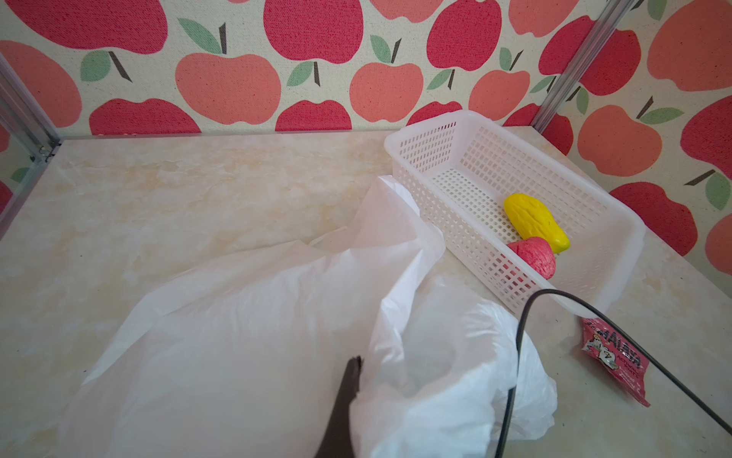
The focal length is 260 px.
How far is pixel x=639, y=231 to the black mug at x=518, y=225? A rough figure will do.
not found
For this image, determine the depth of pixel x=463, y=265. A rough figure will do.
42 centimeters
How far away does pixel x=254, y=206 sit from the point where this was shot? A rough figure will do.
43 centimeters
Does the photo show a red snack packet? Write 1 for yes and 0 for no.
1
